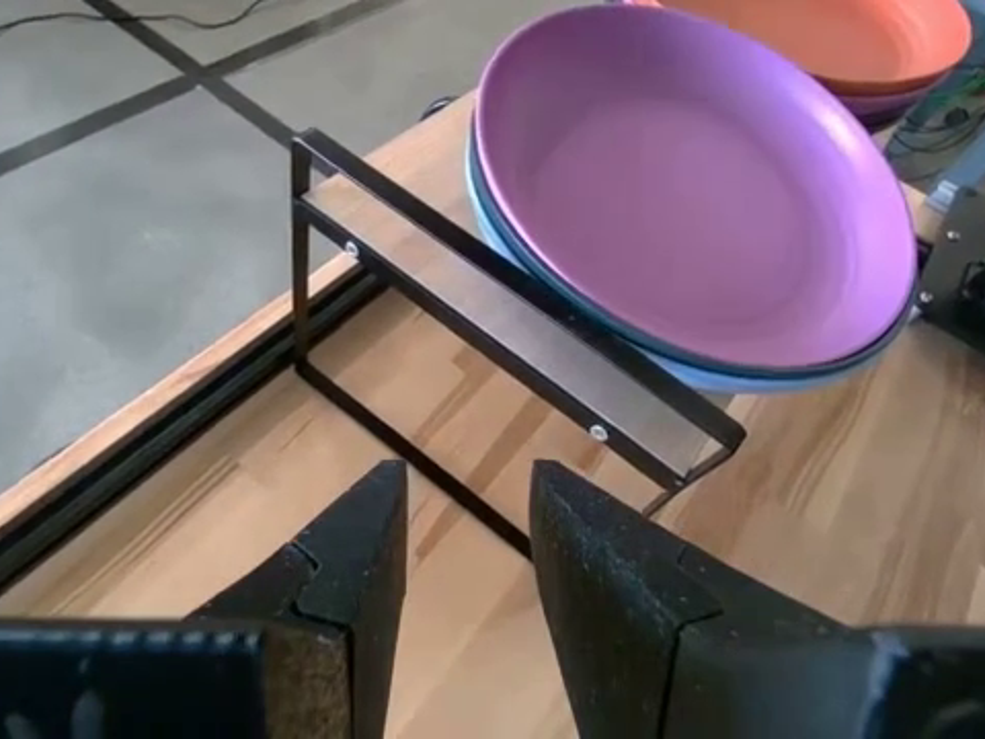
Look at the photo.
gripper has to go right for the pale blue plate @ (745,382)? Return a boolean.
true
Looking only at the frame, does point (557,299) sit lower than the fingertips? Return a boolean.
false
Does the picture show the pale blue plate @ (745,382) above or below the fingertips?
above
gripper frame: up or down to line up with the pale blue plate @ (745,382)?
down
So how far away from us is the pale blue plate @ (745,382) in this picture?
approx. 23.5 cm
